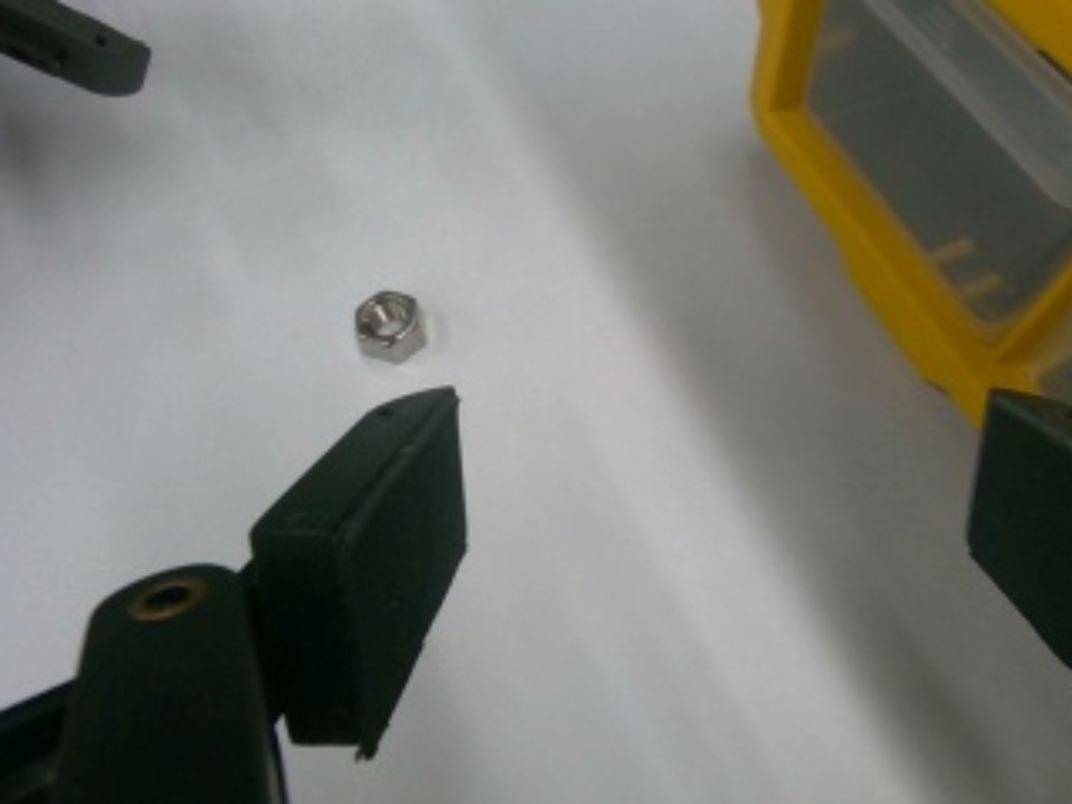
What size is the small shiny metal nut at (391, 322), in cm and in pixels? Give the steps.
Physical size ≈ 2.4 cm
Edges: (391, 293), (391, 360)
Size in pixels = 360 − 293 = 67 px
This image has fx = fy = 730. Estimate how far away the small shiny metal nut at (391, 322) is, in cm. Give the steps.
Distance = focal length × physical size / size in pixels = 730 × 2.4 / 67 = 26.1 cm
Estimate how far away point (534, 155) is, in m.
0.29
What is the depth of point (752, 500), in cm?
22.7
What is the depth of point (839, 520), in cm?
22.5
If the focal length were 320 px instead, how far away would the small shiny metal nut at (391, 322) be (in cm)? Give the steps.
Distance = focal length × physical size / size in pixels = 320 × 2.4 / 67 = 11.5 cm
